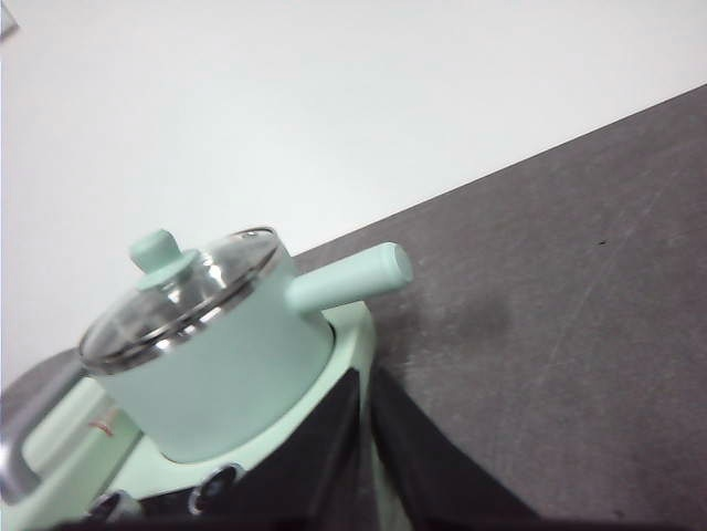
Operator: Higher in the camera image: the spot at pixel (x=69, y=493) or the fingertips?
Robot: the fingertips
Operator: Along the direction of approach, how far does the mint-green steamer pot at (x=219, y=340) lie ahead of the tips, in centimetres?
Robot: 16.2 centimetres
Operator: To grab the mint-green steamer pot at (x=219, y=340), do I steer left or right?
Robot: left
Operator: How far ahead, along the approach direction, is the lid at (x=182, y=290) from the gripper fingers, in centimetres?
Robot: 19.9 centimetres
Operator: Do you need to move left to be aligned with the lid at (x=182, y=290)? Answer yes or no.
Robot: yes
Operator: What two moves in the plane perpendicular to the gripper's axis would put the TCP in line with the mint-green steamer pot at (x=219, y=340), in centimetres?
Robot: left: 8.8 centimetres and down: 8.1 centimetres
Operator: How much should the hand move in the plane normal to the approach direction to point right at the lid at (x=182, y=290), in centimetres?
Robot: left: 12.0 centimetres and down: 6.4 centimetres
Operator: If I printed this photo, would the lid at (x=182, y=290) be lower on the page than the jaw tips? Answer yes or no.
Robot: no
